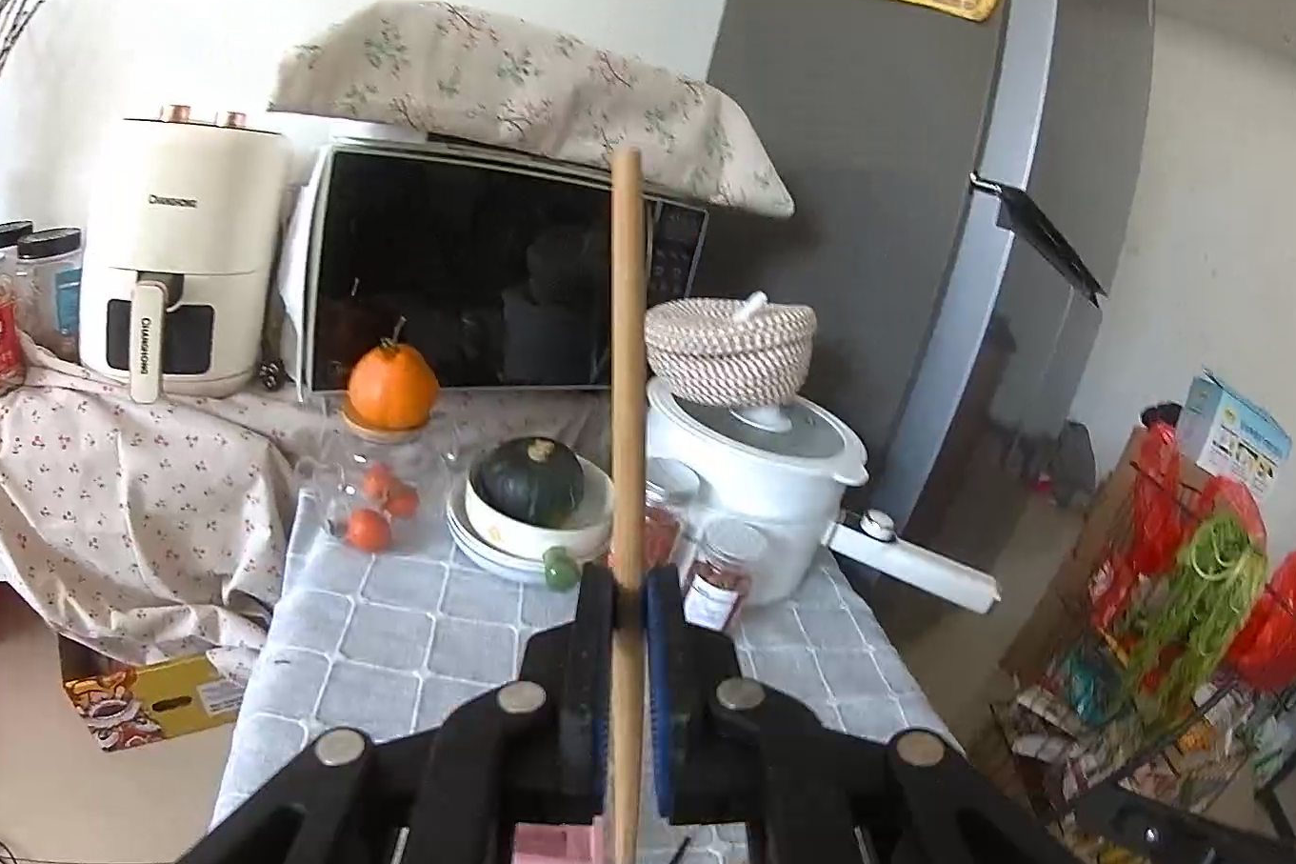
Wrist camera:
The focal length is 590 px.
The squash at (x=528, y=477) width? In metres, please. 0.104 metres.
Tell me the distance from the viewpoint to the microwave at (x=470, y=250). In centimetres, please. 55.2 centimetres.
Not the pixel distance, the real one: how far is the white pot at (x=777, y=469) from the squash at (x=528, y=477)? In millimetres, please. 224 millimetres.
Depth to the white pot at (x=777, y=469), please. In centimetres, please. 49.6 centimetres.
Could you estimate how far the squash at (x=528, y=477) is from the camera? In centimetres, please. 53.4 centimetres.
